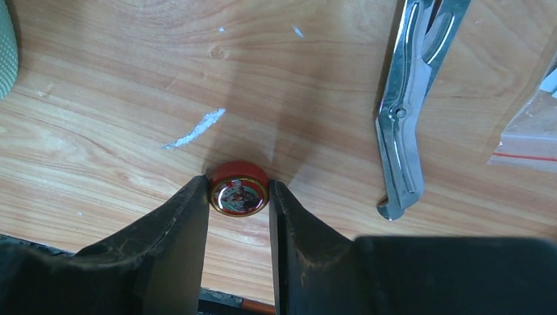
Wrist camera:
[INFO] true distance the spot at pixel (484, 47) to the spot at pixel (548, 213) (mm): 87
[INFO] the spot at pixel (143, 46) camera depth (mm): 114
[INFO] closer one (the spot at pixel (543, 17), the spot at pixel (52, 125)): spot at pixel (543, 17)
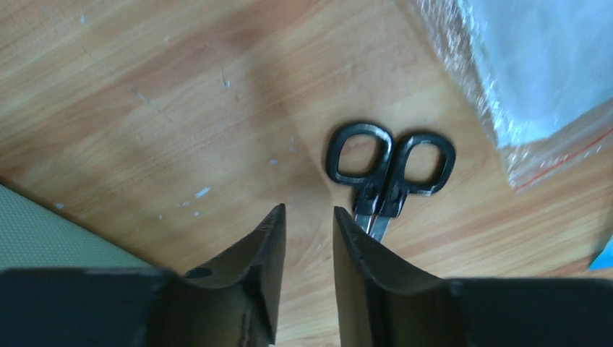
[INFO] true distance the spot at pixel (77, 85) to the spot at pixel (516, 275) (mm): 253
[INFO] the spot at pixel (190, 168) camera depth (mm): 147
[INFO] closer one (the spot at pixel (77, 85), the spot at pixel (125, 236)): spot at pixel (77, 85)
